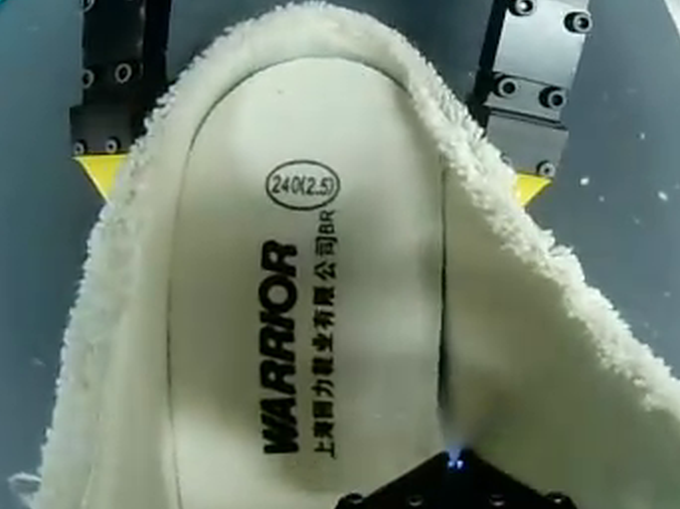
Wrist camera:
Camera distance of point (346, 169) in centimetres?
9.7 centimeters.
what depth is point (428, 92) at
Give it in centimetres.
9.0 centimeters.
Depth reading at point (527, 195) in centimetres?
9.5 centimeters.
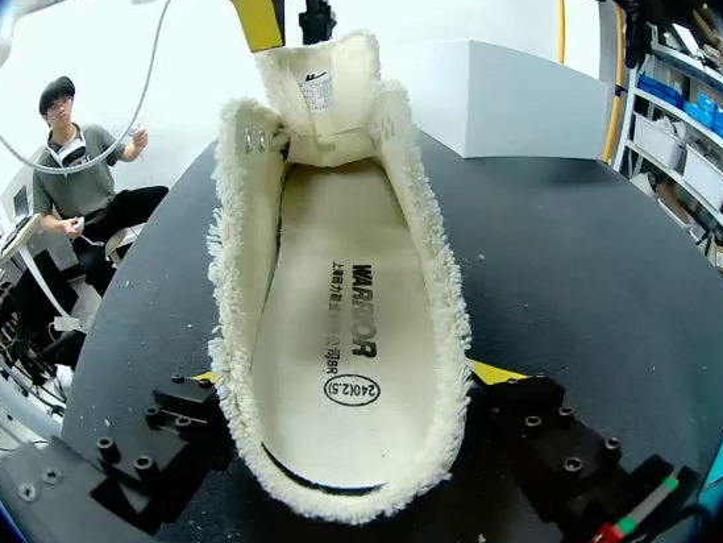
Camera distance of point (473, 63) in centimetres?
21.1 centimeters.
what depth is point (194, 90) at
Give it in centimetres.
102.2 centimeters.
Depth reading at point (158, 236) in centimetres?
22.1 centimeters.
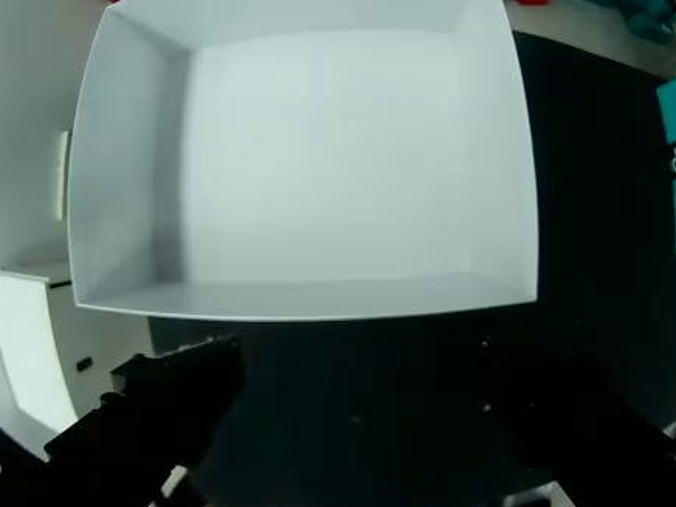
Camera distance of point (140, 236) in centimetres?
32.8 centimeters.
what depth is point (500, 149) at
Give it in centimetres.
24.0 centimeters.
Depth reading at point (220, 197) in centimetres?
34.8 centimeters.
